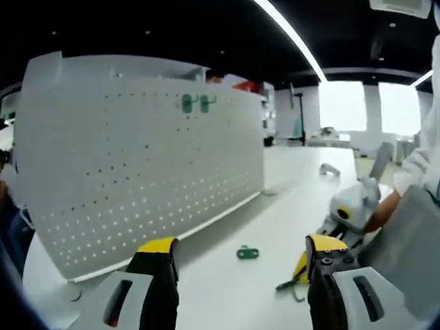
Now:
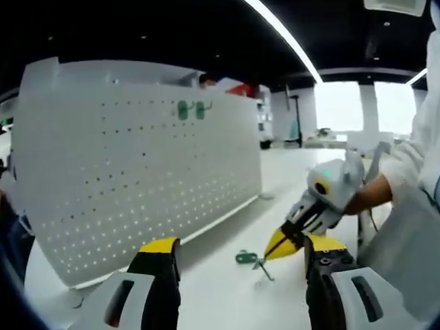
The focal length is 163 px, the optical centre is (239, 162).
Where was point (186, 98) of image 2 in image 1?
[190, 91]
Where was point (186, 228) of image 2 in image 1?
[188, 222]
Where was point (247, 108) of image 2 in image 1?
[252, 103]
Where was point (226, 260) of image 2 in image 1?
[227, 256]
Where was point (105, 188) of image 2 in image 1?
[106, 180]
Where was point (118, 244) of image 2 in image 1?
[119, 236]
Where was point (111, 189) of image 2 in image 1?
[112, 181]
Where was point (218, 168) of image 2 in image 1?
[221, 163]
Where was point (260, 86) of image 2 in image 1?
[265, 83]
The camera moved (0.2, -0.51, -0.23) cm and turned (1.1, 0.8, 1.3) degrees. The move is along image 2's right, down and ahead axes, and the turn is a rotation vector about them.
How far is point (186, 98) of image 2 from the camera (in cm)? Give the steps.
In image 1: (190, 91)
Lens distortion: too large to triangulate
Estimated depth ≈ 34.4 cm
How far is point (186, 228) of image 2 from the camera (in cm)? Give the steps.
In image 1: (188, 222)
Lens distortion: too large to triangulate
Estimated depth ≈ 36.4 cm
